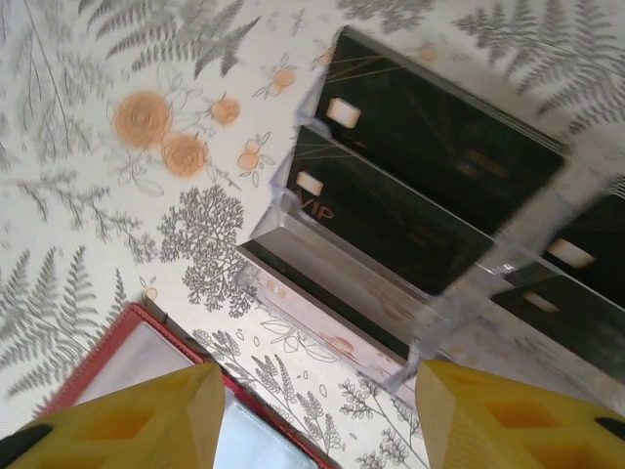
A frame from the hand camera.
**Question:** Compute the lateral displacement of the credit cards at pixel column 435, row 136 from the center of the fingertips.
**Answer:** Just about 42 mm right.

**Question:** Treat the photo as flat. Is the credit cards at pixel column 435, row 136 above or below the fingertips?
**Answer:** The credit cards at pixel column 435, row 136 appears above the fingertips in the photo.

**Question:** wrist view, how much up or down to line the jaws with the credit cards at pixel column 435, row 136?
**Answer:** Shift 46 mm up to line up.

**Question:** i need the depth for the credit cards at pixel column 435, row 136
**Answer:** The camera is 136 mm from the credit cards at pixel column 435, row 136.

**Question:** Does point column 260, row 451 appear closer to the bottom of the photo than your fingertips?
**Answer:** Yes.

